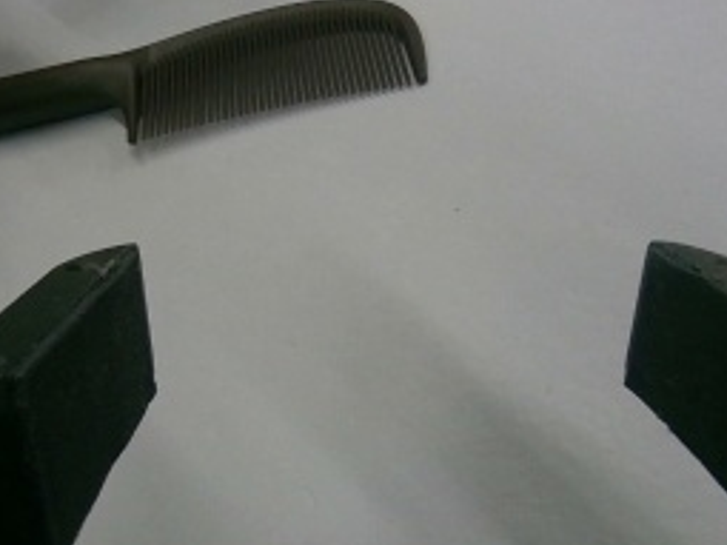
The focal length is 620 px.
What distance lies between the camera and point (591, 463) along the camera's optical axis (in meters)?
0.134

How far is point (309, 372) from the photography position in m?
0.160

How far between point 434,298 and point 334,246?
0.035m

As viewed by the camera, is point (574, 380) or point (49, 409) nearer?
point (49, 409)

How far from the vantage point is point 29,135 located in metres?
0.238

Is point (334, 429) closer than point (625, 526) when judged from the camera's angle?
No

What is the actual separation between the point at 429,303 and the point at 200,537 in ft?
0.263

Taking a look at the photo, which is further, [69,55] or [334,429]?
[69,55]

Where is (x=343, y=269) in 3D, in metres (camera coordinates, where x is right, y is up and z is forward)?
(-0.006, 0.001, 0.176)

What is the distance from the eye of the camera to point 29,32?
11.02 inches

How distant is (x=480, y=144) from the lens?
0.192 meters

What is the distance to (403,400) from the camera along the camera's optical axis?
0.151 m

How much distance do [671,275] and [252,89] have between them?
16.7cm

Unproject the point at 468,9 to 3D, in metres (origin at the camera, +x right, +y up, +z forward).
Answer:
(0.038, 0.095, 0.229)

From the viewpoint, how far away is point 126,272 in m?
0.090

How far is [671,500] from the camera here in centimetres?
12.7

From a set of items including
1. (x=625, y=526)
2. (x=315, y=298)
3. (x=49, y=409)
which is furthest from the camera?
(x=315, y=298)

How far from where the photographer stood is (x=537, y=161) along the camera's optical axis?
184 mm

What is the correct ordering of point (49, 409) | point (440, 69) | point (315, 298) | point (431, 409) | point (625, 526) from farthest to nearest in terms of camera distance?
point (440, 69) → point (315, 298) → point (431, 409) → point (625, 526) → point (49, 409)

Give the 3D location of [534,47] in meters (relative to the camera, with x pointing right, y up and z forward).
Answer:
(0.057, 0.076, 0.212)

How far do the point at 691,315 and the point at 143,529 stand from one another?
0.418 feet

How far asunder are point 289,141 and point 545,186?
0.085 meters

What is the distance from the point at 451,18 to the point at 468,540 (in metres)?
0.178
